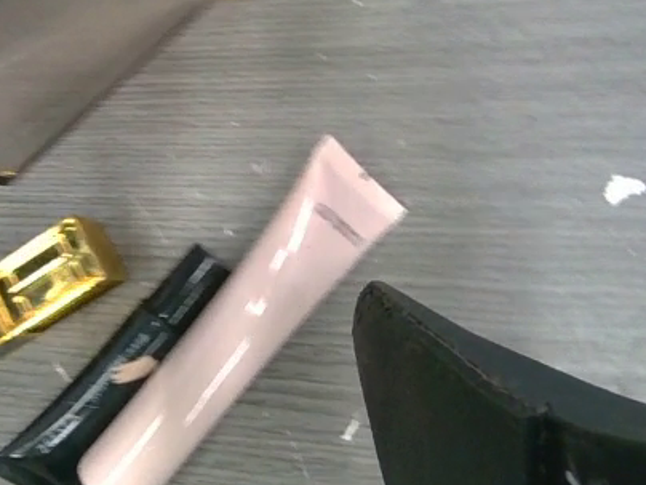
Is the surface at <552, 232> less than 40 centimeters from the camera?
Yep
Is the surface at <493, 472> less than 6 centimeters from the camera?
Nope
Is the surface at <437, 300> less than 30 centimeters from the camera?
Yep
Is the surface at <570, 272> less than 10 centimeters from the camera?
Nope
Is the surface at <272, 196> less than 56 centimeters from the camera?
Yep
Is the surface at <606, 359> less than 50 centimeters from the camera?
Yep
